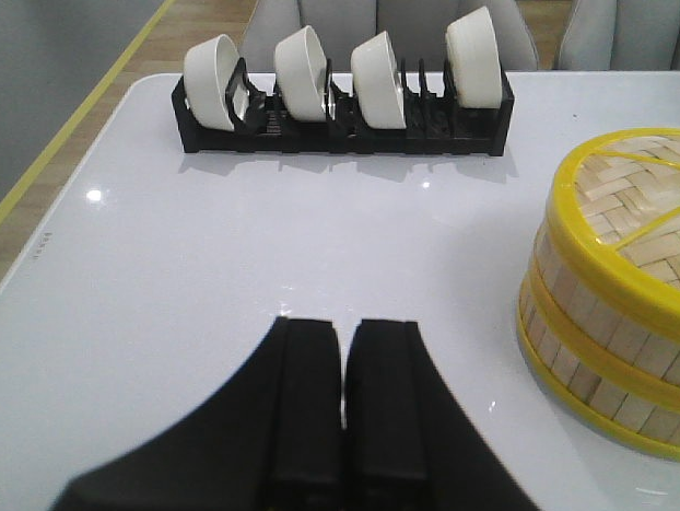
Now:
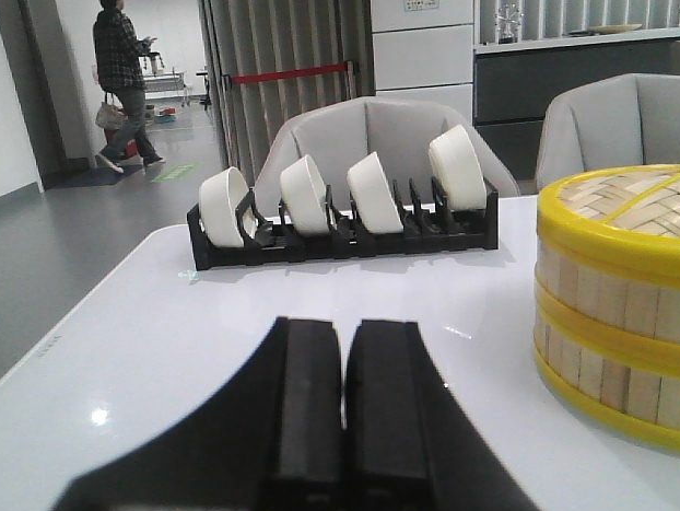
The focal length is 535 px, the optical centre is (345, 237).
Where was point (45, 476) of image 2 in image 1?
[56, 412]
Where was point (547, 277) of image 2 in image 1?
[545, 267]
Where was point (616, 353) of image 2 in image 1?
[592, 363]
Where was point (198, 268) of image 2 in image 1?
[186, 150]
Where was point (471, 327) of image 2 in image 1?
[461, 266]
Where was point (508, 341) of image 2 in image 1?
[494, 290]
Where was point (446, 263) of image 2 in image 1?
[446, 170]
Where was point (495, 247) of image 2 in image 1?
[500, 154]
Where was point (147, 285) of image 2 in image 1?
[133, 167]
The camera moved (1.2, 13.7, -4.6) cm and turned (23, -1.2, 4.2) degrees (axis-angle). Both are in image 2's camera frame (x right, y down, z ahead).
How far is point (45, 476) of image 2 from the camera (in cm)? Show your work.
Same point in image 1: (56, 412)
Lens distortion: small
Corrected for the turn = (56, 412) rotated by (-23, 1.2, -4.2) degrees = (21, 728)
Disparity in y = 728 - 476 = 252 px
Pixels from centre = 728 - 237 = 491 px
Depth = (focal length * move down - pixels from centre * move ahead) / disparity = (535 * 13.7 - 491 * (-4.6)) / 252 = (7329.5 - (-2258.6)) / 252 = 9588.1 / 252 = 38.0 cm
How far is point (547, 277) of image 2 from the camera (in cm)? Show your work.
Same point in image 1: (545, 267)
Lens distortion: small
Corrected for the turn = (545, 267) rotated by (-23, 1.2, -4.2) degrees = (591, 483)
Disparity in y = 483 - 277 = 206 px
Pixels from centre = 483 - 237 = 246 px
Depth = (focal length * move down - pixels from centre * move ahead) / disparity = (535 * 13.7 - 246 * (-4.6)) / 206 = (7329.5 - (-1131.6)) / 206 = 8461.1 / 206 = 41.1 cm
